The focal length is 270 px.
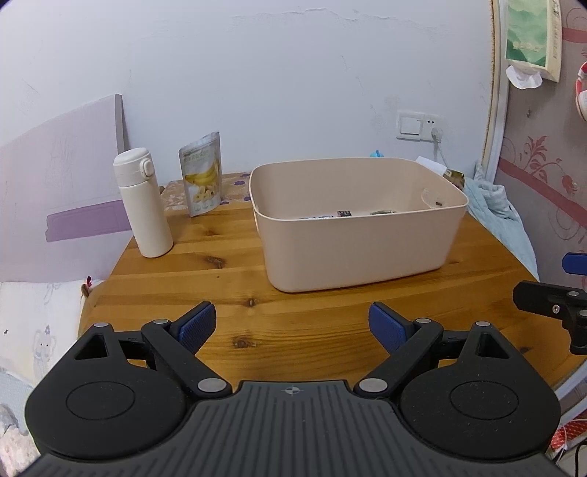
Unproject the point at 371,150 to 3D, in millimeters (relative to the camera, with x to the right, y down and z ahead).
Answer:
(239, -270, 770)

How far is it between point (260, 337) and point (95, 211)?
663 mm

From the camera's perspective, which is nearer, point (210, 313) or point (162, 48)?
point (210, 313)

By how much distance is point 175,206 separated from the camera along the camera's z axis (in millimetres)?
600

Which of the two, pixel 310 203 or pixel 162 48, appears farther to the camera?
pixel 162 48

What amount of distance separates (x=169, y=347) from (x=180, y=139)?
735 millimetres

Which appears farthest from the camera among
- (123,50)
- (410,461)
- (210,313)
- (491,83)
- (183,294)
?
(491,83)

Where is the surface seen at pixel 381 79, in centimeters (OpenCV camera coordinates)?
(25.3, -45.7, 65.0)

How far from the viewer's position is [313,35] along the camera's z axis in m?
0.569

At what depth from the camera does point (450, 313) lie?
0.309 meters

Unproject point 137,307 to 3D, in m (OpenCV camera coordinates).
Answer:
(-0.222, 0.096, 0.337)

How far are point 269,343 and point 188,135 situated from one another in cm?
62.1

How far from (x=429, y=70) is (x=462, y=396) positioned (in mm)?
890

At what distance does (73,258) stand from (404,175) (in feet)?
3.167

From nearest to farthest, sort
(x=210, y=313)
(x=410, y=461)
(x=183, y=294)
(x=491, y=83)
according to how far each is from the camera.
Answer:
(x=410, y=461) < (x=210, y=313) < (x=183, y=294) < (x=491, y=83)

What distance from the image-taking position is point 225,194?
0.637m

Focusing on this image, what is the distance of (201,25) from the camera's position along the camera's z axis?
514mm

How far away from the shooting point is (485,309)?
306 millimetres

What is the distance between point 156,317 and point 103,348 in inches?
10.92

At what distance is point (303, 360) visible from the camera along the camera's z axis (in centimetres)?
27.4

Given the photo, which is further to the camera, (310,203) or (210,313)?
(310,203)

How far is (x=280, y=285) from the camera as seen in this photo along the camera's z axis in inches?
13.47

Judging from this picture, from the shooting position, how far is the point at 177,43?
53.1cm
